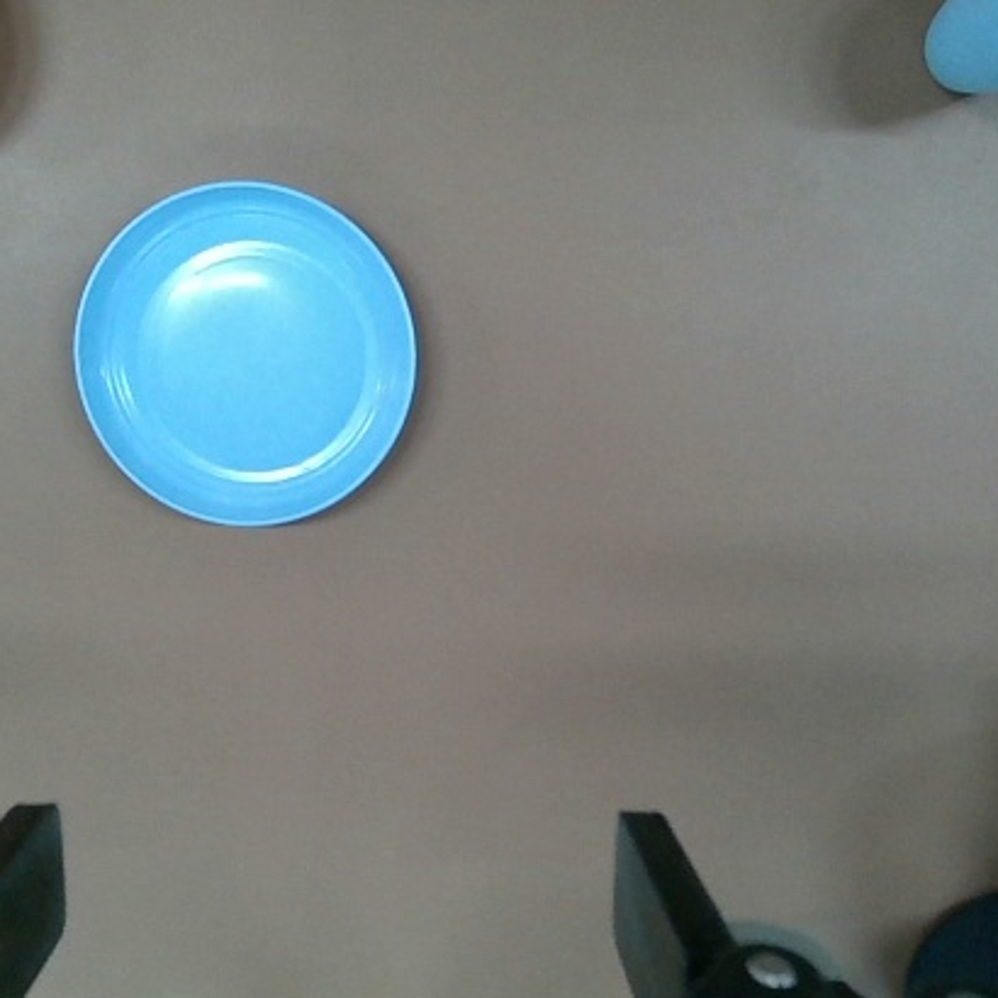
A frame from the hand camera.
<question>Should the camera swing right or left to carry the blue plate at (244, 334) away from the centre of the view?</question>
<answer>right</answer>
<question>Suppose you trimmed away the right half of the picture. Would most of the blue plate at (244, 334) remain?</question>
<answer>yes</answer>
